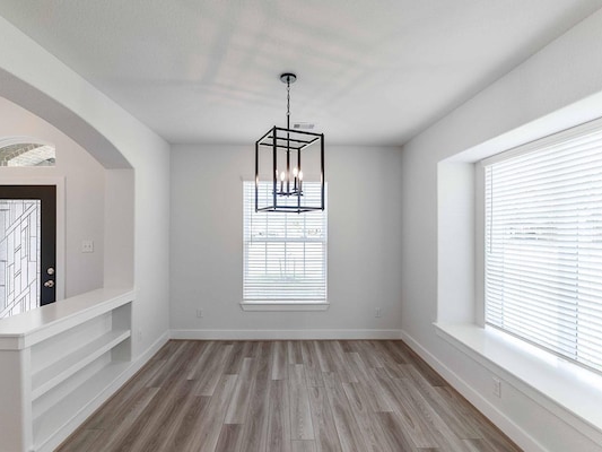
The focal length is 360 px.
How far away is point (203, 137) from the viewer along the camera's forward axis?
4.51 m

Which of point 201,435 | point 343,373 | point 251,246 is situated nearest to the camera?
point 201,435

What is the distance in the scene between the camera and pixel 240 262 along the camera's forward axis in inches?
195

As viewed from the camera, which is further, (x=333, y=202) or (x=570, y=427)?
(x=333, y=202)

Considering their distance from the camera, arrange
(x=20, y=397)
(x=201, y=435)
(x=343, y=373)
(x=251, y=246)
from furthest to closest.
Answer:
(x=251, y=246) > (x=343, y=373) > (x=201, y=435) > (x=20, y=397)

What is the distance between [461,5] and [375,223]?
3388mm

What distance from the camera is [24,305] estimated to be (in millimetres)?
3979

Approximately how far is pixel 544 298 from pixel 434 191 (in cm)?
151

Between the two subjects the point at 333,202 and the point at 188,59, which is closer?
the point at 188,59

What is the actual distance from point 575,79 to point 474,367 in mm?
2305

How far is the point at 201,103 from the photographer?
130 inches

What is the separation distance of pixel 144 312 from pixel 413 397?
9.58 ft

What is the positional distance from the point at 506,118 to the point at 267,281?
3393mm

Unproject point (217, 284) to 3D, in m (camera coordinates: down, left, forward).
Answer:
(0.80, 1.15, 4.94)

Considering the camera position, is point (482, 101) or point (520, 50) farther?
point (482, 101)

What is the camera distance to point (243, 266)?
196 inches

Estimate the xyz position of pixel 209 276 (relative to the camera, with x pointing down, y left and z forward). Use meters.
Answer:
(0.69, 1.26, 4.93)

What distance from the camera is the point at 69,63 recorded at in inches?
98.1

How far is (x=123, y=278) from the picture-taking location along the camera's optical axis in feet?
12.2

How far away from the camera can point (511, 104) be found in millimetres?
2684

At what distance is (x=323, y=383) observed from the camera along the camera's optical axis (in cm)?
355

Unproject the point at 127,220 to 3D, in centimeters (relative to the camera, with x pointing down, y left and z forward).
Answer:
(-5, 182, 371)

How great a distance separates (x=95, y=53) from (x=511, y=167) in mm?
3473
